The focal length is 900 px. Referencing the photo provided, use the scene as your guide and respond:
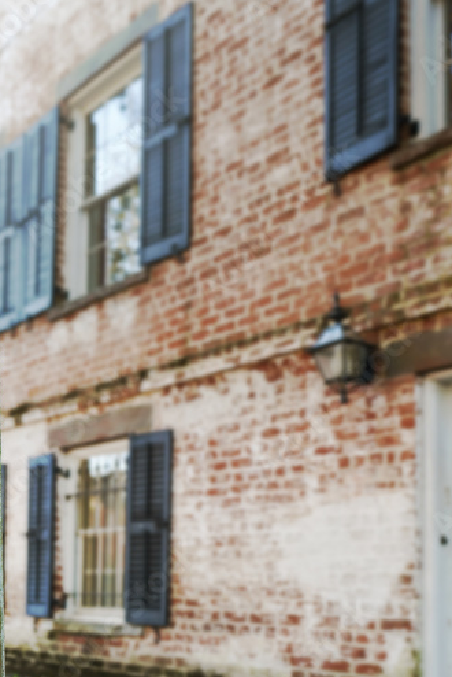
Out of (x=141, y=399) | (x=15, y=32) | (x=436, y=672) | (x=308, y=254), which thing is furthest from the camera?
(x=15, y=32)

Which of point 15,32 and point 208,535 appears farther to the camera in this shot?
point 15,32

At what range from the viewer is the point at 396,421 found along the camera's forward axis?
16.4 feet

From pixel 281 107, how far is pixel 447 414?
2.38 metres

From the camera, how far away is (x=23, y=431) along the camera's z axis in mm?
8326

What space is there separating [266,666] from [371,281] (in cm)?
245

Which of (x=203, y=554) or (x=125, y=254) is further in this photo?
(x=125, y=254)

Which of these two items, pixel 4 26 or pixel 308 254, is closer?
pixel 308 254

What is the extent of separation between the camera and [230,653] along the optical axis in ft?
18.8

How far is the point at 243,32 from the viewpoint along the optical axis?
6513 mm

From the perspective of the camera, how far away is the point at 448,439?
4.94 metres

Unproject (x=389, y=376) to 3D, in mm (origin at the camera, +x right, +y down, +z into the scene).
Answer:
(917, 220, 5101)

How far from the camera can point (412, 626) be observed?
184 inches

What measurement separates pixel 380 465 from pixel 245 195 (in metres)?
2.21

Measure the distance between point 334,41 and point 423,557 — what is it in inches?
124

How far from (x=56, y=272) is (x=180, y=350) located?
6.61ft

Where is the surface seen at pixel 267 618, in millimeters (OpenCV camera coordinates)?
(267, 1767, 5510)

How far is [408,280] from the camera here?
16.9 feet

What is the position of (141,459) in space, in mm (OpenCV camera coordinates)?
(-637, 919, 6698)

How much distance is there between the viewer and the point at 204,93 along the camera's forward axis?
22.3 ft

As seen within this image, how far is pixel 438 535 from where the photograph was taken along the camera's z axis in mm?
4764

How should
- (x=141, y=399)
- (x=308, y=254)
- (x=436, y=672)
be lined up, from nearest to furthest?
(x=436, y=672)
(x=308, y=254)
(x=141, y=399)

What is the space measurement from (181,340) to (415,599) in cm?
272
